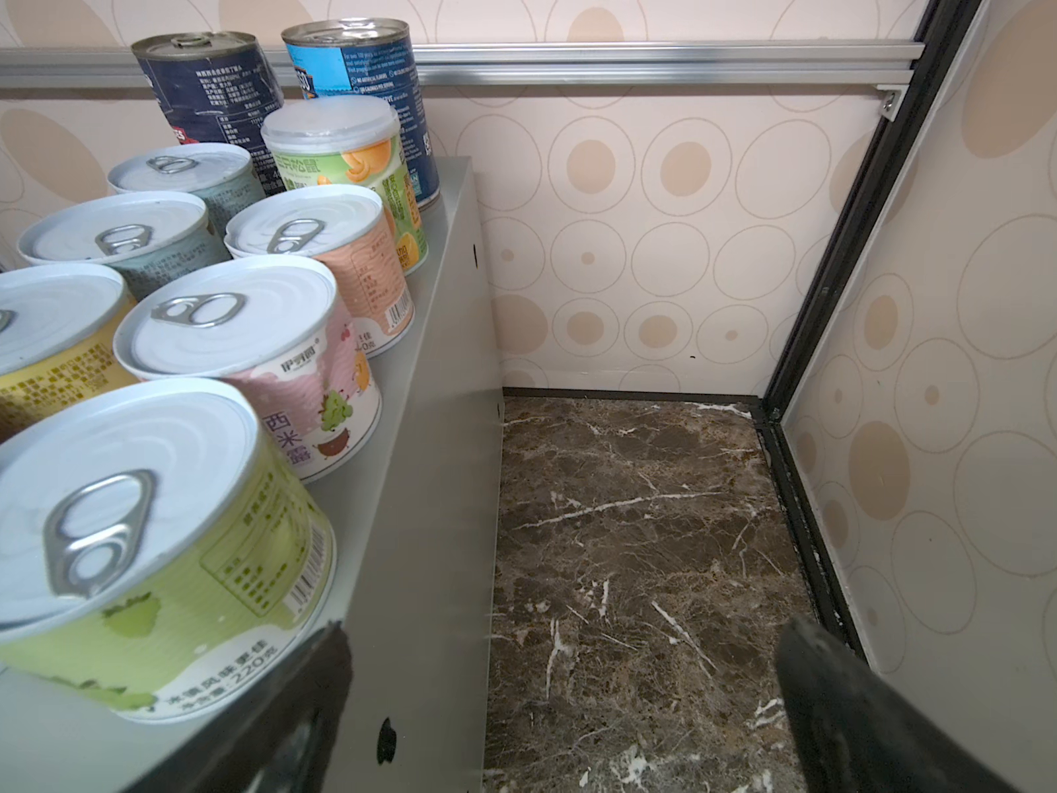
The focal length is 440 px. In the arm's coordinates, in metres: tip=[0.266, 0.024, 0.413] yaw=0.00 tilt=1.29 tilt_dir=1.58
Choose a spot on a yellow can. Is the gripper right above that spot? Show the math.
Yellow can: at (49, 342)
Spot straight below the gripper: below the picture
Offset right in the picture ≈ -0.180 m
Offset up in the picture ≈ 0.092 m
Picture right, in the arm's axes = (cos(yaw), sin(yaw)) = (cos(0.00), sin(0.00)) = (1.000, 0.000)
Picture up, in the arm's axes = (-sin(yaw), cos(yaw)) = (0.000, 1.000)
Move = offset right * picture right + offset up * picture up = -0.180 * (1.000, 0.000) + 0.092 * (0.000, 1.000) = (-0.180, 0.092) m
Target = tip + move = (0.266, 0.024) + (-0.180, 0.092) = (0.086, 0.116) m
Distance to move = sqrt((-0.180)^2 + 0.092^2) = 0.202 m
Lined up (within 0.02 m)? 0.202 >= 0.02, so no
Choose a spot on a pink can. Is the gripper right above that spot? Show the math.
Pink can: at (252, 323)
Spot straight below the gripper: below the picture
Offset right in the picture ≈ -0.115 m
Offset up in the picture ≈ 0.103 m
Picture right, in the arm's axes = (cos(yaw), sin(yaw)) = (cos(0.00), sin(0.00)) = (1.000, 0.000)
Picture up, in the arm's axes = (-sin(yaw), cos(yaw)) = (0.000, 1.000)
Move = offset right * picture right + offset up * picture up = -0.115 * (1.000, 0.000) + 0.103 * (0.000, 1.000) = (-0.115, 0.103) m
Target = tip + move = (0.266, 0.024) + (-0.115, 0.103) = (0.151, 0.127) m
Distance to move = sqrt((-0.115)^2 + 0.103^2) = 0.154 m
Lined up (within 0.02 m)? 0.154 >= 0.02, so no
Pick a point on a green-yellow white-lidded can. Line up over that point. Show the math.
Green-yellow white-lidded can: at (133, 543)
Spot straight below the gripper: below the picture
Offset right in the picture ≈ -0.101 m
Offset up in the picture ≈ 0.020 m
Picture right, in the arm's axes = (cos(yaw), sin(yaw)) = (cos(0.00), sin(0.00)) = (1.000, 0.000)
Picture up, in the arm's axes = (-sin(yaw), cos(yaw)) = (0.000, 1.000)
Move = offset right * picture right + offset up * picture up = -0.101 * (1.000, 0.000) + 0.020 * (0.000, 1.000) = (-0.101, 0.020) m
Target = tip + move = (0.266, 0.024) + (-0.101, 0.020) = (0.165, 0.044) m
Distance to move = sqrt((-0.101)^2 + 0.020^2) = 0.103 m
Lined up to begin with (within 0.02 m)? 0.103 >= 0.02, so no
